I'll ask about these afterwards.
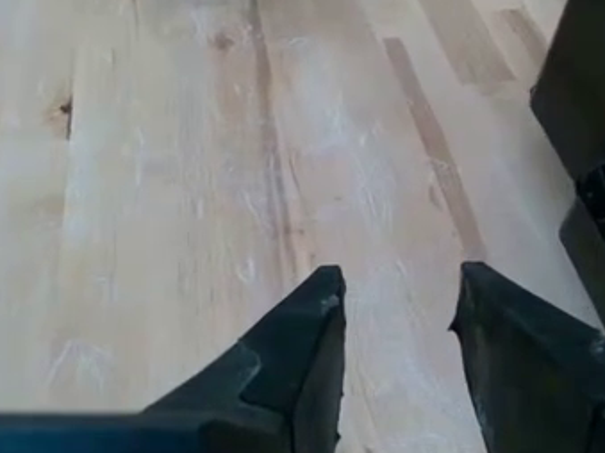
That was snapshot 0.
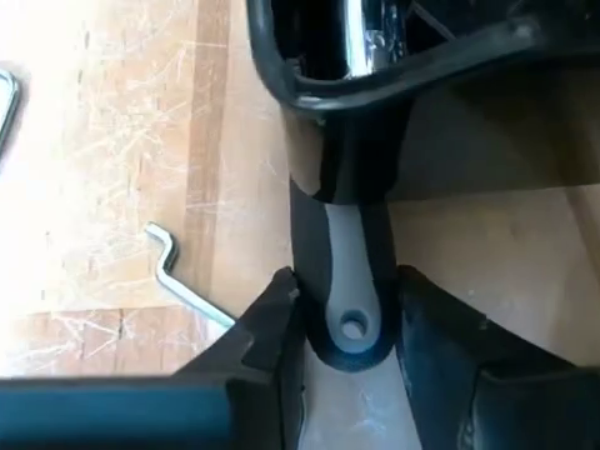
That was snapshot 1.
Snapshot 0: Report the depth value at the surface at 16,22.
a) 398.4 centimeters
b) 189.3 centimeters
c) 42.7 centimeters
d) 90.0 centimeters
c) 42.7 centimeters

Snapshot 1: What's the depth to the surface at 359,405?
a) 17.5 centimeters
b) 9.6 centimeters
b) 9.6 centimeters

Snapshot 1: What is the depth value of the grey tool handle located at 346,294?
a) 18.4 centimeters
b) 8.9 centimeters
b) 8.9 centimeters

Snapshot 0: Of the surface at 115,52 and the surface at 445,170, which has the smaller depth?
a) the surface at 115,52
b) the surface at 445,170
b) the surface at 445,170

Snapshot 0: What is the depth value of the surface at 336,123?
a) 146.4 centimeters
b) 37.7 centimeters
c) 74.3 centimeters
b) 37.7 centimeters

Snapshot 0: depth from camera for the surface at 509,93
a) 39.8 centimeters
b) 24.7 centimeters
a) 39.8 centimeters

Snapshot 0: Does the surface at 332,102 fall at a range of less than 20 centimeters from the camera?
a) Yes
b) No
b) No

